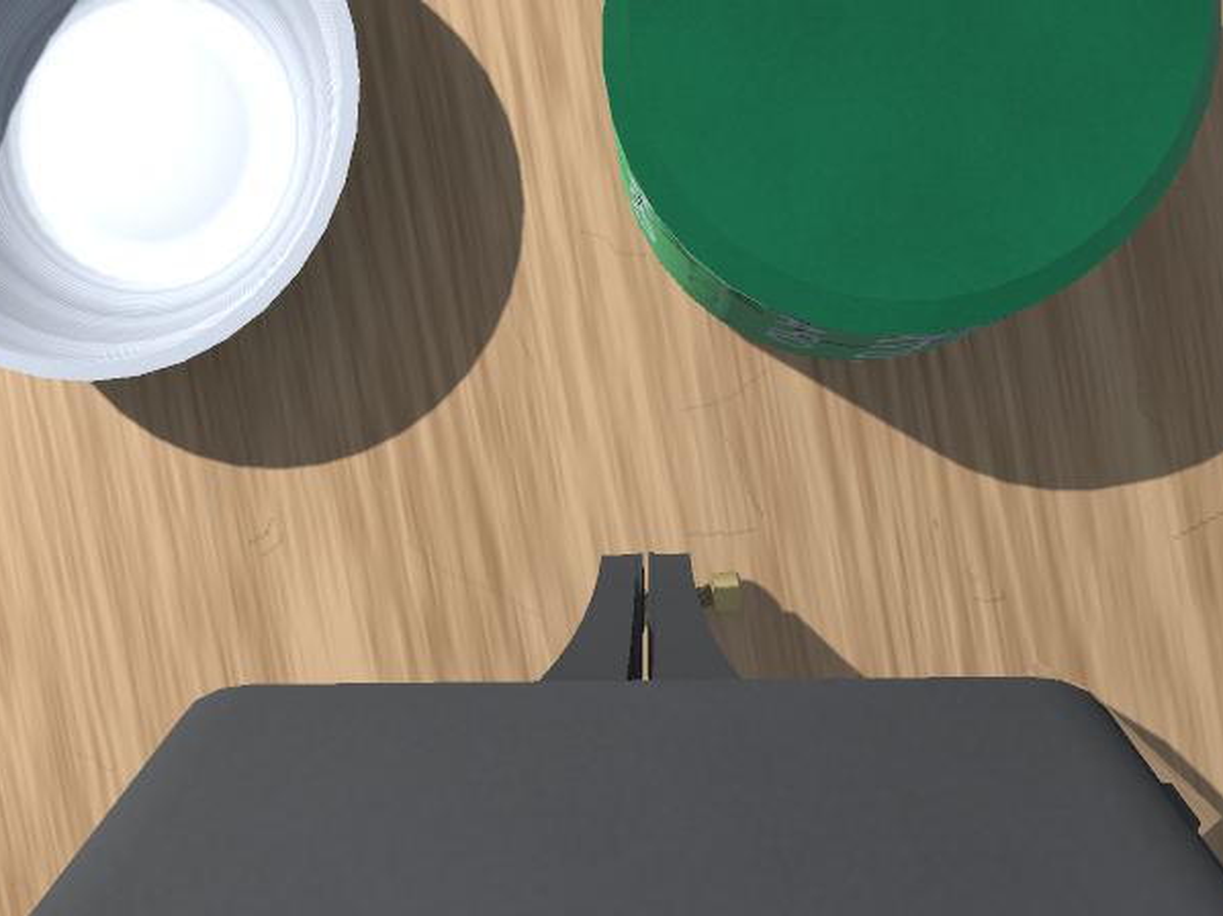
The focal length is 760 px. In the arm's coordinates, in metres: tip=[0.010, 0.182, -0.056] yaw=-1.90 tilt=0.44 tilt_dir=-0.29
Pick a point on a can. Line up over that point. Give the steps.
Can: pixel (896, 154)
Going straight down, the gripper lands at: (649, 561)
Error right in the picture: about 0.036 m
Error up in the picture: about 0.059 m
Picture right, in the arm's axes = (cos(yaw), sin(yaw)) = (cos(-1.90), sin(-1.90)) = (-0.323, -0.946)
Picture up, in the arm's axes = (-sin(yaw), cos(yaw)) = (0.946, -0.323)
Move = error right * picture right + error up * picture up = 0.036 * (-0.323, -0.946) + 0.059 * (0.946, -0.323) = (0.044, -0.053) m
Target = tip + move = (0.010, 0.182) + (0.044, -0.053) = (0.054, 0.129) m
Distance to move = sqrt(0.044^2 + (-0.053)^2) = 0.069 m
Already lined up (within 0.02 m)? 0.069 >= 0.02, so no
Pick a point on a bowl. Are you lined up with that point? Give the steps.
Bowl: pixel (150, 172)
Going straight down, the gripper lands at: (649, 561)
Error right in the picture: about -0.091 m
Error up in the picture: about 0.074 m
Picture right, in the arm's axes = (cos(yaw), sin(yaw)) = (cos(-1.90), sin(-1.90)) = (-0.323, -0.946)
Picture up, in the arm's axes = (-sin(yaw), cos(yaw)) = (0.946, -0.323)
Move = error right * picture right + error up * picture up = -0.091 * (-0.323, -0.946) + 0.074 * (0.946, -0.323) = (0.099, 0.062) m
Target = tip + move = (0.010, 0.182) + (0.099, 0.062) = (0.109, 0.244) m
Distance to move = sqrt(0.099^2 + 0.062^2) = 0.117 m
Lined up (within 0.02 m)? 0.117 >= 0.02, so no
